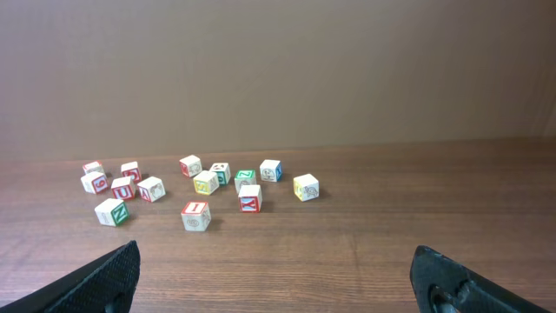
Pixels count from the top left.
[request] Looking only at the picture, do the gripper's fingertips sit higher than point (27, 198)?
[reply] No.
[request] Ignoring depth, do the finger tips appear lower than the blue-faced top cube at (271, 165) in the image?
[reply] Yes.
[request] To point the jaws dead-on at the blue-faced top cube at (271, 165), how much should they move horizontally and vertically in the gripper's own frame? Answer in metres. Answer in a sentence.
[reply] The alignment correction needed for the blue-faced top cube at (271, 165) in the gripper's frame is 0.009 metres to the left and 0.153 metres down.
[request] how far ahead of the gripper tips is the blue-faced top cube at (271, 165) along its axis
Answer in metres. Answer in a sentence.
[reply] In the gripper's forward direction, the gap from the tips to the blue-faced top cube at (271, 165) measures 0.379 metres.
